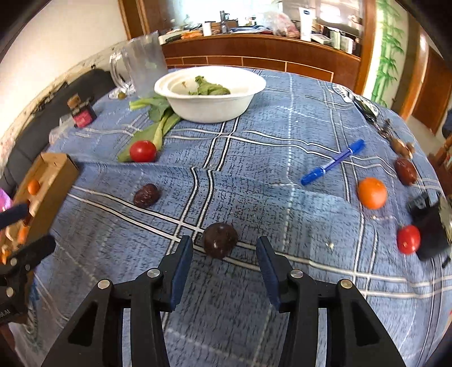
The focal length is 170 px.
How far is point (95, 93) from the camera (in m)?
0.798
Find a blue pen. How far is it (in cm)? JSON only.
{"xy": [358, 145], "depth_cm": 16.9}
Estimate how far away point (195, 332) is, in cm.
9.4
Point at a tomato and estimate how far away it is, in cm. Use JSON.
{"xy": [143, 150], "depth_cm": 17.3}
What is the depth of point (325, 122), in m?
0.207
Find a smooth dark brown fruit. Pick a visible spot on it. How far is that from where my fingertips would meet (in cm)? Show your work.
Where the fingertips would meet: pixel (224, 242), depth ≈ 12.9 cm
Smooth dark brown fruit: pixel (220, 237), depth ≈ 11.8 cm
Ahead = object depth - fingertip depth = 11.8 - 12.9 = -1.1 cm
Right of the fingertips ≈ -0.3 cm
Down from the fingertips ≈ -0.7 cm
Total distance = √(ahead² + right² + down²) = √((-1.1)² + (-0.3)² + (-0.7)²) = 1.3 cm
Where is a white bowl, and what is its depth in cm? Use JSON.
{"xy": [243, 83], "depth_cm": 21.8}
